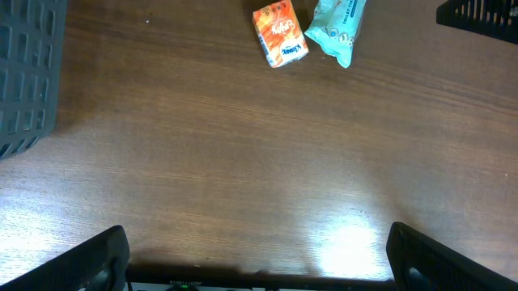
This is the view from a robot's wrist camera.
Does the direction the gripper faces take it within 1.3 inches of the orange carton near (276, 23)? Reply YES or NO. NO
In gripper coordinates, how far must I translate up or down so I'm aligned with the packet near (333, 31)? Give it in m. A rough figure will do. Shift 0.06 metres up.
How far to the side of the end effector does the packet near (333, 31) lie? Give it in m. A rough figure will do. It comes to 0.10 metres right.
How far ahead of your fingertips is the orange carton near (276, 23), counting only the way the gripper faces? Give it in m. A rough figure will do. 0.30 metres forward.
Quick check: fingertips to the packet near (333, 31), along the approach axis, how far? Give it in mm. It's 296 millimetres.
